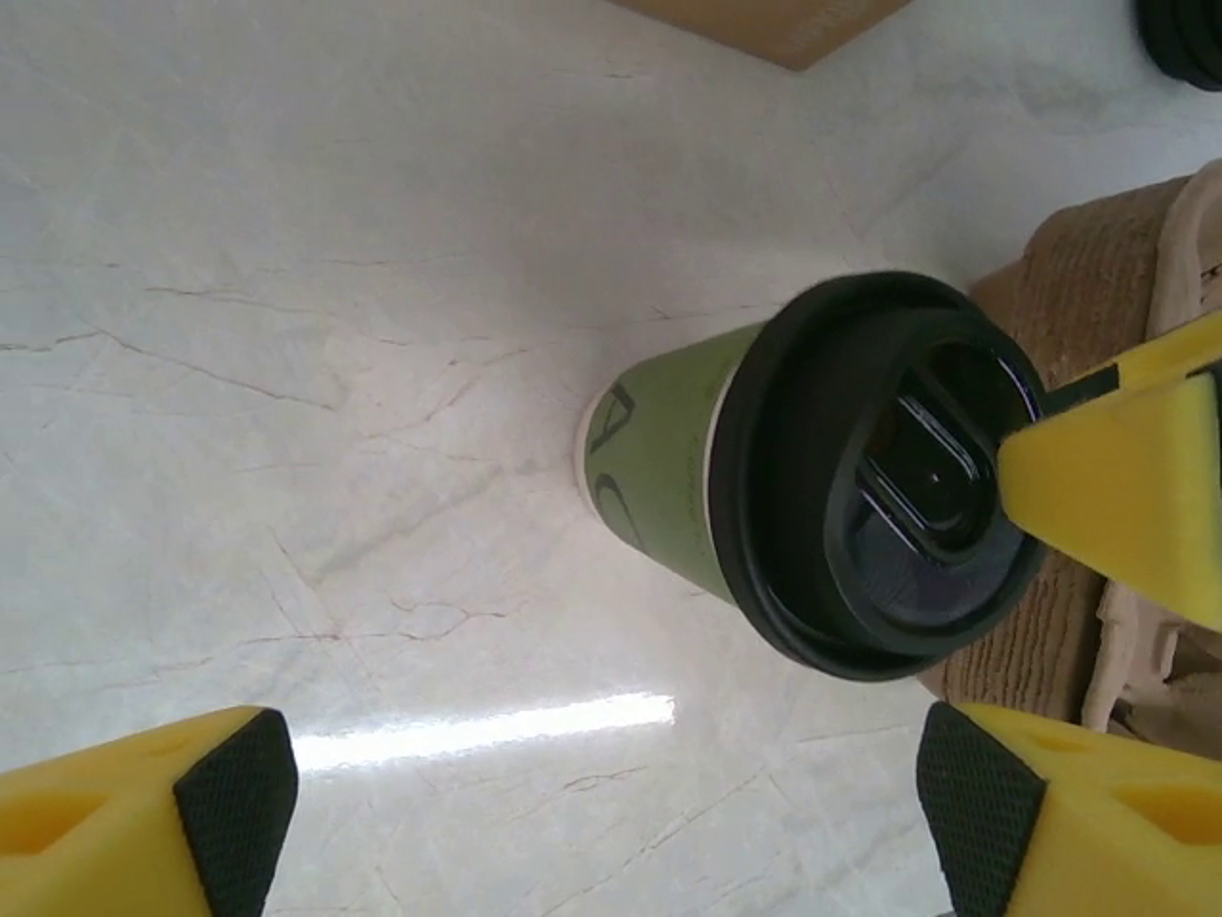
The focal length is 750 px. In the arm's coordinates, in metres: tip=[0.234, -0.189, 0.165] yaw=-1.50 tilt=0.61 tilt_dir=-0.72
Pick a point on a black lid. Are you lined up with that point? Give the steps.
Black lid: at (871, 554)
Spot straight below the gripper: (384, 562)
Error right in the image ≈ 0.068 m
Error up in the image ≈ 0.014 m
Image right, in the arm's axes = (cos(yaw), sin(yaw)) = (cos(-1.50), sin(-1.50)) = (0.071, -0.997)
Image up, in the arm's axes = (-sin(yaw), cos(yaw)) = (0.997, 0.071)
Move = error right · image right + error up · image up = 0.068 · (0.071, -0.997) + 0.014 · (0.997, 0.071) = (0.019, -0.067) m
New position = tip + move = (0.234, -0.189) + (0.019, -0.067) = (0.253, -0.256) m
Distance to move = √(0.019² + (-0.067)²) = 0.070 m
Lined up (within 0.02 m)? 0.070 ≥ 0.02, so no
